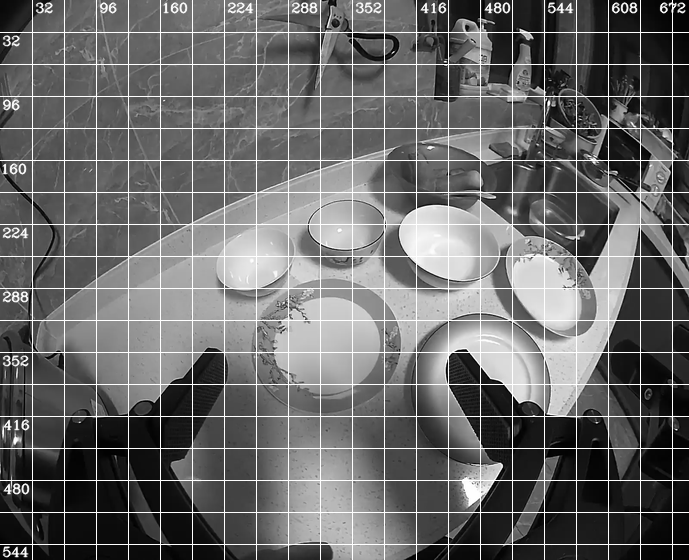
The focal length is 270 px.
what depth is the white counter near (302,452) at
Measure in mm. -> About 277 mm from the camera.
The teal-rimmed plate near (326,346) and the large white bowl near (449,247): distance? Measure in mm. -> Around 289 mm, point to point.
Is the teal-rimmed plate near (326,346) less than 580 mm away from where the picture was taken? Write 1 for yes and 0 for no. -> 1
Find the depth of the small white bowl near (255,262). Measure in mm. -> About 464 mm from the camera.
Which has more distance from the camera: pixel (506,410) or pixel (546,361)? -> That's pixel (546,361).
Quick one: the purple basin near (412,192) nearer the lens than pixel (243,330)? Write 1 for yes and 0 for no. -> 0
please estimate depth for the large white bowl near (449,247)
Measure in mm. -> The camera is 469 mm from the large white bowl near (449,247).
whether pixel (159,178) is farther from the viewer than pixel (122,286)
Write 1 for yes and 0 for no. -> 0
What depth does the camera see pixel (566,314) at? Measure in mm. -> It's about 347 mm away.
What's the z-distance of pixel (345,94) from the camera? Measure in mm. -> About 409 mm.
